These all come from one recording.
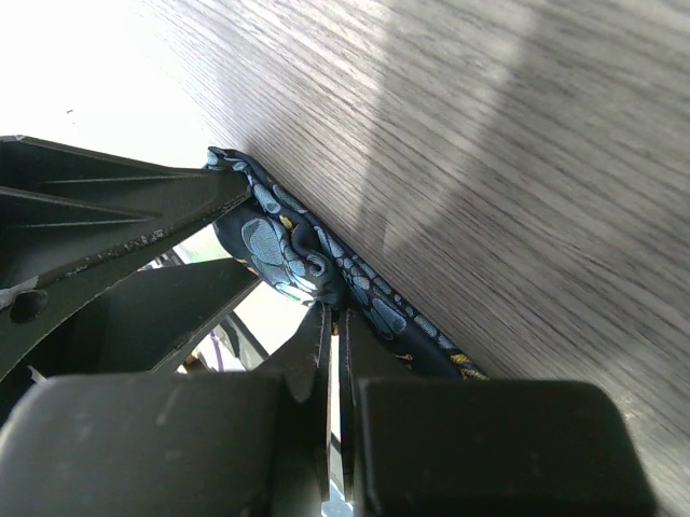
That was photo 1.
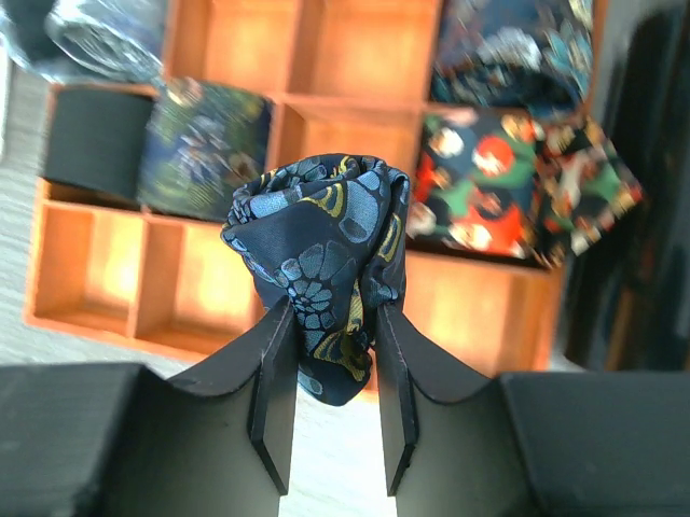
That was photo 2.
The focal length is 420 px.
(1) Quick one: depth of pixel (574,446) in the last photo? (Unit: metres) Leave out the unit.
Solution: 0.031
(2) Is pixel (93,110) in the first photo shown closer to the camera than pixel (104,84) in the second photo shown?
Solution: no
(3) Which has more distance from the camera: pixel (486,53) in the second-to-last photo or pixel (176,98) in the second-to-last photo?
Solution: pixel (176,98) in the second-to-last photo
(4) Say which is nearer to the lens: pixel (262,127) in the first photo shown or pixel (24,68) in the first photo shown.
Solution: pixel (262,127) in the first photo shown
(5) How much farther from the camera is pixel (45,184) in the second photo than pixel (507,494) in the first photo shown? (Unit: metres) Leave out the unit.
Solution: 0.259
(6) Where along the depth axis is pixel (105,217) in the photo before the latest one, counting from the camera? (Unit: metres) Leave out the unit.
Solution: 0.133
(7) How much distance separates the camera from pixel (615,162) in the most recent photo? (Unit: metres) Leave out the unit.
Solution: 0.184
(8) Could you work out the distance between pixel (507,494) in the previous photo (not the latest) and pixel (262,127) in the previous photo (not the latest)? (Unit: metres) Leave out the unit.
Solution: 0.134
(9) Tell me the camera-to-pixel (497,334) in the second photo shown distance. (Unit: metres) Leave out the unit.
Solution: 0.270
